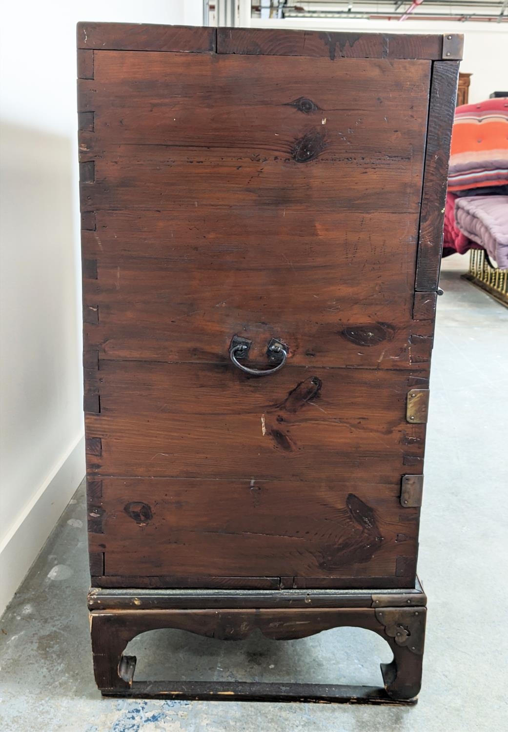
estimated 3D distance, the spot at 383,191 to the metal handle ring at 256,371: 0.30 metres
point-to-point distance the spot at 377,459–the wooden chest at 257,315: 0.28 metres
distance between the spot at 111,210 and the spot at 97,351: 0.20 metres
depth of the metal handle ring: 1.43 metres
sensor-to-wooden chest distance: 1.43 metres
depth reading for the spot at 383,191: 1.39 metres
